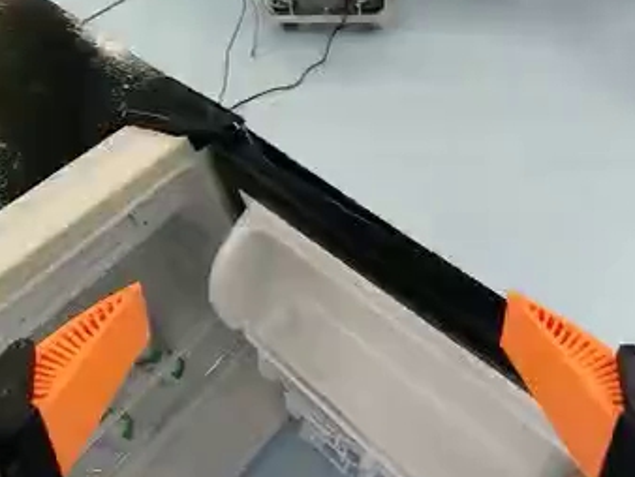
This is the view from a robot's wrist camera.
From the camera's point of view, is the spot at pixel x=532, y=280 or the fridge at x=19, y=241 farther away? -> the spot at pixel x=532, y=280
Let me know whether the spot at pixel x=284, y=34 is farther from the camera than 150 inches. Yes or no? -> no
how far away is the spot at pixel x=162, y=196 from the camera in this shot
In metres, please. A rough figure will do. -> 0.35 metres
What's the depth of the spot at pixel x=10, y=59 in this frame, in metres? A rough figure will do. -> 0.40 metres
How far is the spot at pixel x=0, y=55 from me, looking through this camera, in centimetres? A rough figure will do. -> 41 centimetres
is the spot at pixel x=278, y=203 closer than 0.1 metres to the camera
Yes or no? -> no
